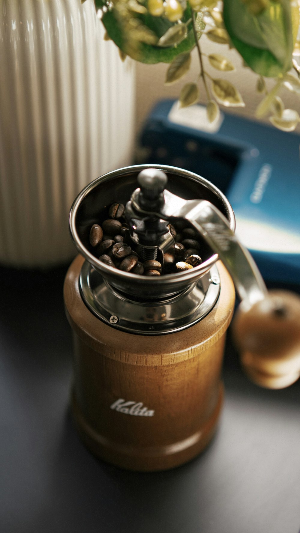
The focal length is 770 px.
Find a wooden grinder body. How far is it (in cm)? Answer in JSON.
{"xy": [147, 384], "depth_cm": 44.0}
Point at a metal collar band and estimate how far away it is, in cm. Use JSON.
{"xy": [148, 310], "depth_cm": 43.7}
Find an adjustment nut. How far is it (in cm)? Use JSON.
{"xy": [152, 183], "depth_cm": 38.7}
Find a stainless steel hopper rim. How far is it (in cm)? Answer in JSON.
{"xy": [136, 279], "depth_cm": 38.7}
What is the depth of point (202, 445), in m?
0.507
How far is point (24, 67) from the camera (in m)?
0.473
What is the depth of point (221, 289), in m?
0.462
